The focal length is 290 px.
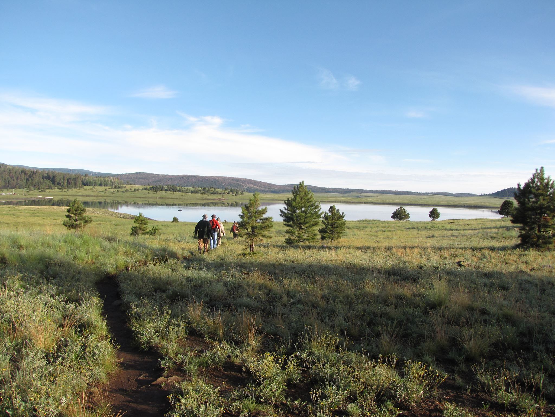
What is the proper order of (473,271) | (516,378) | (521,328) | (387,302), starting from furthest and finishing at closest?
(473,271)
(387,302)
(521,328)
(516,378)

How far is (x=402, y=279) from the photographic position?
8.19 meters

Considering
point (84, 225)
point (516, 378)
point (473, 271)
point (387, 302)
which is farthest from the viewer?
point (84, 225)

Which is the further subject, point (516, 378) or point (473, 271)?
point (473, 271)

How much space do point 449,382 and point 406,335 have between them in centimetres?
118

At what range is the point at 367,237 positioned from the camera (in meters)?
30.8

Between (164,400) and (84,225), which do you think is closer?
(164,400)

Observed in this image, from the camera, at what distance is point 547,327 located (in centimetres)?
445

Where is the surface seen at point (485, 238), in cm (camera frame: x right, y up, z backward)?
(1687, -245, -2372)

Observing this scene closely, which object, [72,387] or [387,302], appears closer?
[72,387]

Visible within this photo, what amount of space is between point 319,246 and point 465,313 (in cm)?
1598

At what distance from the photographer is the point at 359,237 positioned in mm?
32438

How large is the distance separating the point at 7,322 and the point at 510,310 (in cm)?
795

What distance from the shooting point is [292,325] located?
183 inches

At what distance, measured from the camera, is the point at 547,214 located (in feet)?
53.1

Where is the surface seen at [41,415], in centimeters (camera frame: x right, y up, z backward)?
(-210, -184, -260)

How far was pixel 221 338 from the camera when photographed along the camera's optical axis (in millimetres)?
4277

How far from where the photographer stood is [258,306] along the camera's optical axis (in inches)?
219

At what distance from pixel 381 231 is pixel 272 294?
118 feet

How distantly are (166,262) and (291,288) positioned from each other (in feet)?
15.4

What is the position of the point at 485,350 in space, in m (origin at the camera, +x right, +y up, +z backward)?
(2.78, -1.89, -3.91)

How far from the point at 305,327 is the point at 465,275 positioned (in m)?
6.71

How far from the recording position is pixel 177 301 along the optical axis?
230 inches
